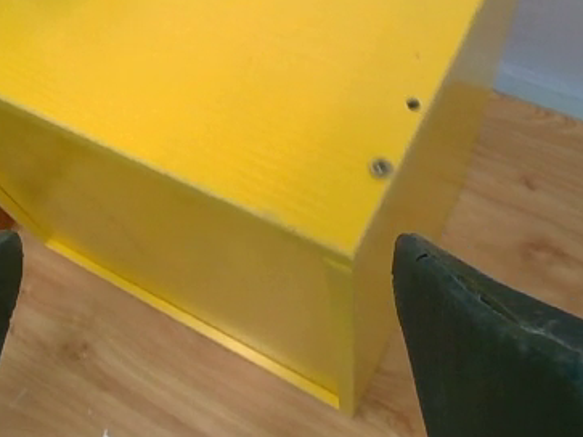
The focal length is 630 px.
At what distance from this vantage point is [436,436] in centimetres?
12.7

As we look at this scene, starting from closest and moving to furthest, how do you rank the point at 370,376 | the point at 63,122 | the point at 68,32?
the point at 63,122 < the point at 68,32 < the point at 370,376

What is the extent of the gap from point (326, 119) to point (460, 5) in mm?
79

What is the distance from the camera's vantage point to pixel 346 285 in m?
0.24

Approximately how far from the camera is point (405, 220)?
0.30m

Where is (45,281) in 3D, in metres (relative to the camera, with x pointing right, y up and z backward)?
(-0.243, -0.063, -0.604)

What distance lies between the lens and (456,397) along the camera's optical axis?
0.12 meters

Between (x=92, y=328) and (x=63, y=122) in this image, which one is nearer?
(x=63, y=122)

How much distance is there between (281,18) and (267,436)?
372mm

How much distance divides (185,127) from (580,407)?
0.20 meters

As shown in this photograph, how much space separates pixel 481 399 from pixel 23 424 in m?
0.54

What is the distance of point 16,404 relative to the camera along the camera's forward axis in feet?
1.82

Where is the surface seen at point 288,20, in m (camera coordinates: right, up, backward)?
(-0.001, 0.087, -0.269)

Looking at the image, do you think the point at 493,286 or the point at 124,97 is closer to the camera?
the point at 493,286

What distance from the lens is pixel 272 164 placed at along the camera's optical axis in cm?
23.8

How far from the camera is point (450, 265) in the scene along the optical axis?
0.407ft

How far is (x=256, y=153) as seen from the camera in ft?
0.79

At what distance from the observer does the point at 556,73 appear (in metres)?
0.65

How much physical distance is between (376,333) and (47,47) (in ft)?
0.82

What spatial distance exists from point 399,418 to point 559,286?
0.18 m

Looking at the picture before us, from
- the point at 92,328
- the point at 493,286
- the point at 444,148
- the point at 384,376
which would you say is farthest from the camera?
the point at 92,328

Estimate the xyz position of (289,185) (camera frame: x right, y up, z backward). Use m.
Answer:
(-0.001, 0.012, -0.234)
